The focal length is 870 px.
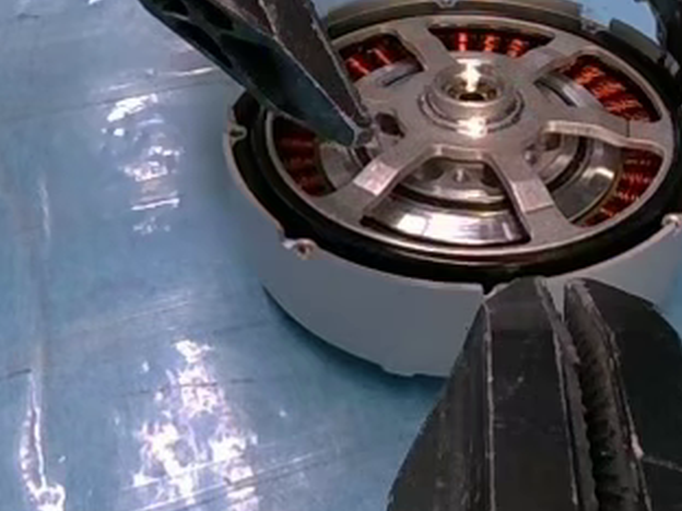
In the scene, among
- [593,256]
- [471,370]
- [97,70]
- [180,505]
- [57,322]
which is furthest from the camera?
[97,70]

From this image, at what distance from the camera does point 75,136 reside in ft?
0.717

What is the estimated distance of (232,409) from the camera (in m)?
0.166

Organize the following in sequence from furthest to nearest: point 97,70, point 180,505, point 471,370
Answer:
point 97,70
point 180,505
point 471,370

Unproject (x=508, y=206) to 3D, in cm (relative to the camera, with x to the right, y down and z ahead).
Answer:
(2.9, -0.8, 14.5)

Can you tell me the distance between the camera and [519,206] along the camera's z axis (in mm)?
140

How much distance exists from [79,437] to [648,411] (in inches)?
4.80

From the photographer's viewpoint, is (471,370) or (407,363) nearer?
(471,370)

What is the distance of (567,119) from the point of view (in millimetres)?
156

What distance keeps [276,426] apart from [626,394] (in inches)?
3.97

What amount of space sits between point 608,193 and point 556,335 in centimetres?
7.2

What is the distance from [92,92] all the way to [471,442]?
18.6cm

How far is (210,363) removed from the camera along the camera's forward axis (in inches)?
6.80

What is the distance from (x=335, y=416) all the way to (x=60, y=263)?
72mm

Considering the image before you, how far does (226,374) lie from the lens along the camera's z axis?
17.1 cm

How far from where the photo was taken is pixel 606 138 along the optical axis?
0.152m

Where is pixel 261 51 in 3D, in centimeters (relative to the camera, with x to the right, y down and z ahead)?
(-1.2, -3.2, 13.8)

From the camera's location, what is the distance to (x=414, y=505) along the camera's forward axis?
0.066 metres

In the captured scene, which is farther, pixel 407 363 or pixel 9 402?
pixel 9 402

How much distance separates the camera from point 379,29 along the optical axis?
7.32 inches

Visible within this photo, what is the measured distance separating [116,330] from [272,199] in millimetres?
51

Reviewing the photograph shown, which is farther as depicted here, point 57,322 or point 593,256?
point 57,322

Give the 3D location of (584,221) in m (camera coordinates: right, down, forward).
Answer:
(0.041, -0.006, 0.140)
